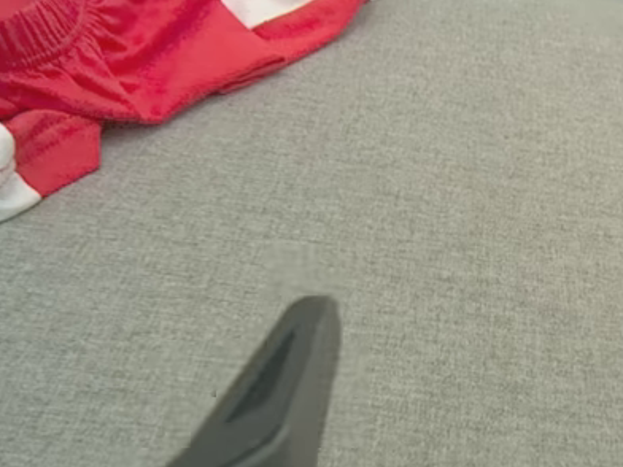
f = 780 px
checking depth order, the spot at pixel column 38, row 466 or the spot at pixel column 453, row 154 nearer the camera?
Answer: The spot at pixel column 38, row 466.
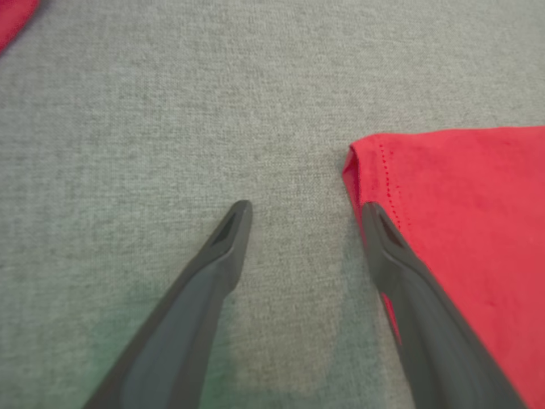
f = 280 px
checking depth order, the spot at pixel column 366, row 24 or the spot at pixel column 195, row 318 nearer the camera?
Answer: The spot at pixel column 195, row 318.
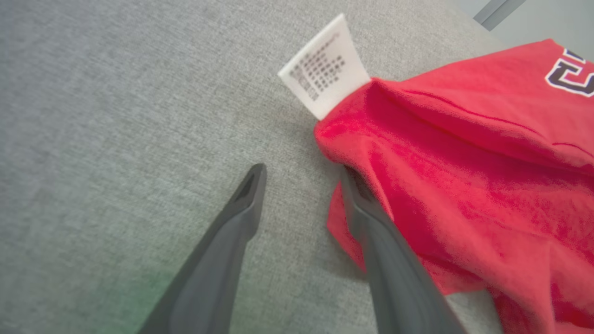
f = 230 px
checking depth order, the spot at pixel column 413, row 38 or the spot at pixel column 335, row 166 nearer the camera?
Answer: The spot at pixel column 335, row 166.
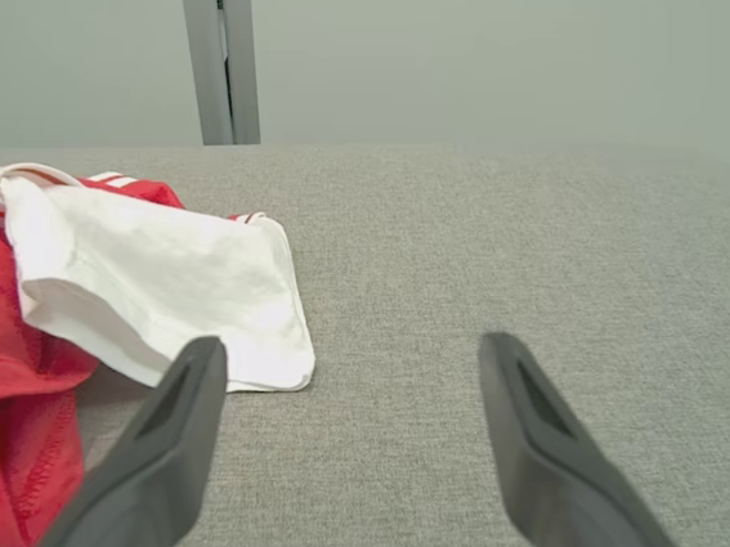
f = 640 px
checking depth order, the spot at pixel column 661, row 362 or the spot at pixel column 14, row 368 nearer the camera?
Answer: The spot at pixel column 14, row 368.
